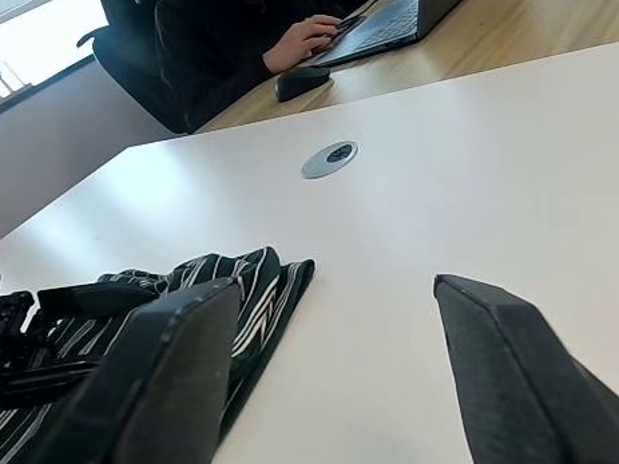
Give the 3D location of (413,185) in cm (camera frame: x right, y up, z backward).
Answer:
(7.6, 3.3, -29.6)

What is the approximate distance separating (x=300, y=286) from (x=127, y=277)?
0.587ft

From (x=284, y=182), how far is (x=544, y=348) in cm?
36.4

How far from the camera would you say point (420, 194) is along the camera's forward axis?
28.2 centimetres

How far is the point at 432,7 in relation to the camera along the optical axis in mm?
601

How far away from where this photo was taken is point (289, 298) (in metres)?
0.25

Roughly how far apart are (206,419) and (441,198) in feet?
0.74

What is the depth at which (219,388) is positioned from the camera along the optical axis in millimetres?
87

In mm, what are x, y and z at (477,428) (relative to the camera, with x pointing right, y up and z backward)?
(32, -37, -72)

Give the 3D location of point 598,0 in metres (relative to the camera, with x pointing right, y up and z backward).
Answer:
(0.292, 0.233, -0.423)

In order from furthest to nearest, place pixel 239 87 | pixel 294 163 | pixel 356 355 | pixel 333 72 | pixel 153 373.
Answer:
pixel 239 87
pixel 333 72
pixel 294 163
pixel 356 355
pixel 153 373

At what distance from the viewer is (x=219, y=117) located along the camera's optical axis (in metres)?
0.85

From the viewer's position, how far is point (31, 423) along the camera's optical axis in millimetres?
283

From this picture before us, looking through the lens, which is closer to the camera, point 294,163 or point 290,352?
point 290,352

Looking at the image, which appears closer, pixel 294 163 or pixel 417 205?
pixel 417 205

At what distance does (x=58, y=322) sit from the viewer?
1.126ft

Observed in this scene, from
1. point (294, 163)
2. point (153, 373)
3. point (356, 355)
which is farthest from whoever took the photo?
point (294, 163)

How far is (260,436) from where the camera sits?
182 millimetres

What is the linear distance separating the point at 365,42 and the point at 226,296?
70.9cm

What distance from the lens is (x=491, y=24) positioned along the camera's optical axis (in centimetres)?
51.4

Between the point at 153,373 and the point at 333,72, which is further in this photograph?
the point at 333,72

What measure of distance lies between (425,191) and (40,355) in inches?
11.98

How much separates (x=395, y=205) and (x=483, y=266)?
0.309ft
